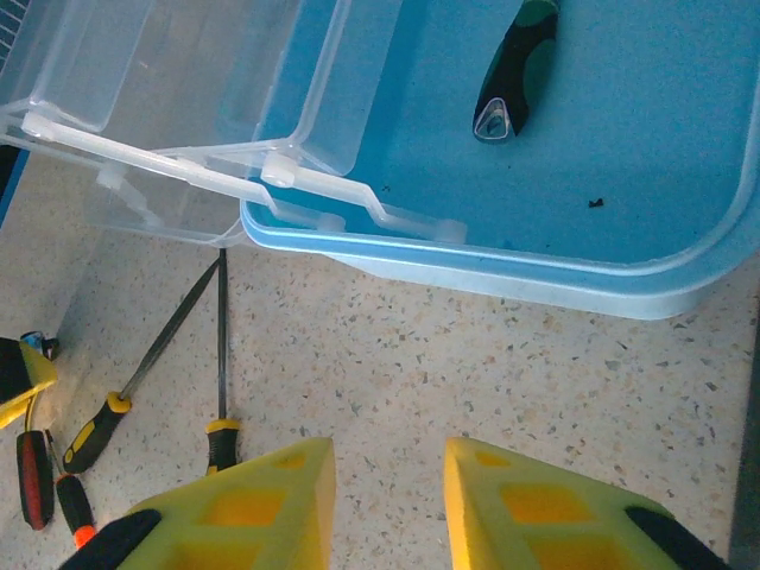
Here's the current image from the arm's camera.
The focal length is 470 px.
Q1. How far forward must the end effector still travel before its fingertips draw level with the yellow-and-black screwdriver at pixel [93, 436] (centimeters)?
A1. 15.3 centimeters

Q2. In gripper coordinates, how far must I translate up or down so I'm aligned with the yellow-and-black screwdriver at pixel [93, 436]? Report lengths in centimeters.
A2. 14.2 centimeters down

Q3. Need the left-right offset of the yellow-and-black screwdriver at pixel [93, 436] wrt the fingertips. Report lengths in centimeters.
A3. 18.6 centimeters left

